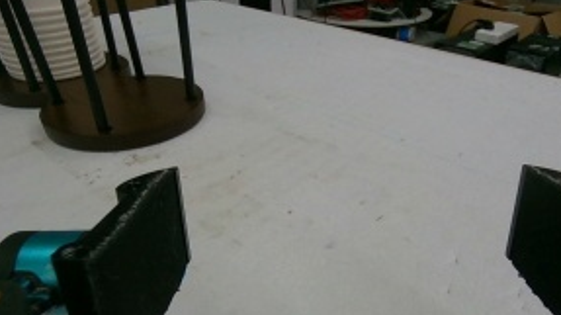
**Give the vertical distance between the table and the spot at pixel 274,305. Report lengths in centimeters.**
Measured up from the table, the spot at pixel 274,305 is at 0.0 cm.

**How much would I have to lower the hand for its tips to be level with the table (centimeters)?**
The tool tip's height over the table is 5.5 cm.

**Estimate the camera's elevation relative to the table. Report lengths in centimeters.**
The lens's height over the table is 12.8 cm.

